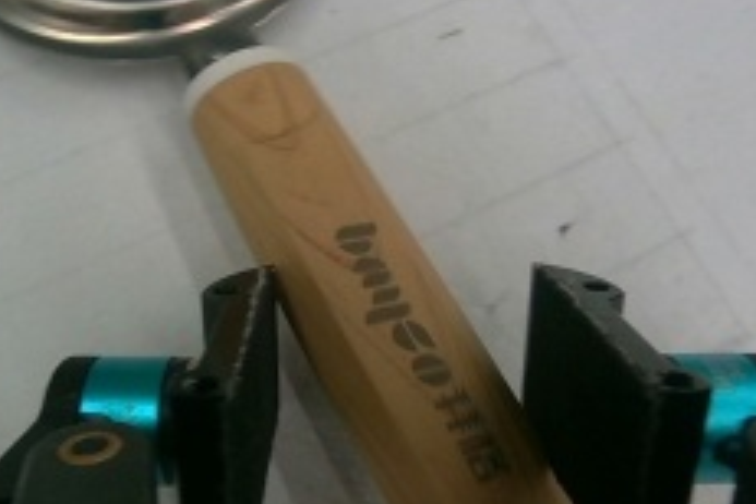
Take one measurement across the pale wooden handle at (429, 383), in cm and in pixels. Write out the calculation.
True size ≈ 1.9 cm
Edges: (350, 428), (487, 351)
Size in pixels = sqrt((487 - 350)^2 + (428 - 351)^2) = 157 px
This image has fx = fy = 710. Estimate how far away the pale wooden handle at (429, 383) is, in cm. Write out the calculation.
Depth = focal length * true size / size in pixels = 710 * 1.9 / 157 = 8.6 cm
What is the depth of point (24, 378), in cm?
11.0
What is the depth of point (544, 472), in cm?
8.3
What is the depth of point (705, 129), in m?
0.130
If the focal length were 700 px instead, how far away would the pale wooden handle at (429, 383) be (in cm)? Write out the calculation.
Depth = focal length * true size / size in pixels = 700 * 1.9 / 157 = 8.5 cm
